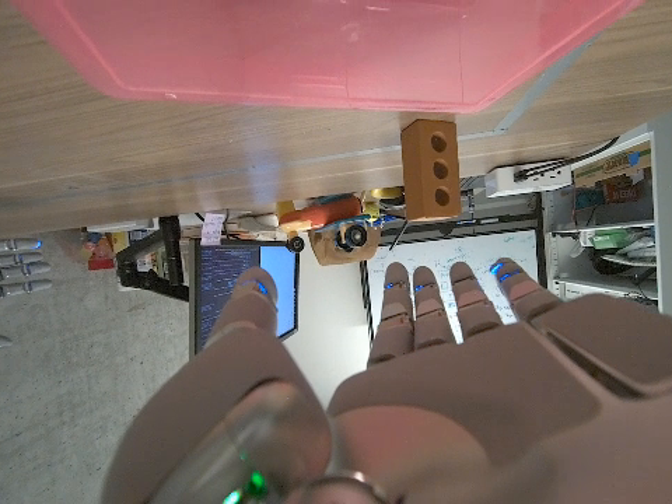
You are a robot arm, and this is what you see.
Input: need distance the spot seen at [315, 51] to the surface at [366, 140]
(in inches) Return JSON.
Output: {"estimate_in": 10.8}
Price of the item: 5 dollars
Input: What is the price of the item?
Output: The item costs 5 dollars.
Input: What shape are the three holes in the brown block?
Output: Round
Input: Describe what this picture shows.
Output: An upside-down view of a cluttered workspace shows a robotic hand near a wooden table with a pink translucent container and a brown block with holes, with a monitor and a whiteboard in the background.
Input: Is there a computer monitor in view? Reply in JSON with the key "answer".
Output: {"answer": "yes"}
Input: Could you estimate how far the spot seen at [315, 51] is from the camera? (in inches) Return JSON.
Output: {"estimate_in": 4.9}
